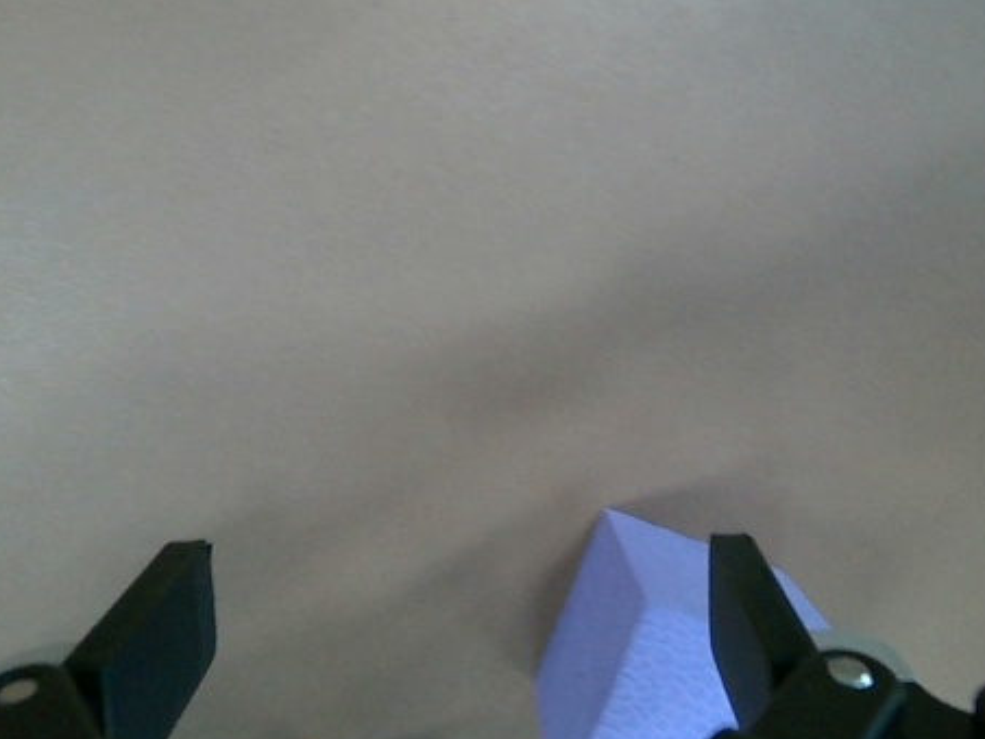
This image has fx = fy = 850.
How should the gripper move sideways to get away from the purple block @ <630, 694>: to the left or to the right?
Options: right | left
left
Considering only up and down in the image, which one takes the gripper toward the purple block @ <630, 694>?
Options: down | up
down
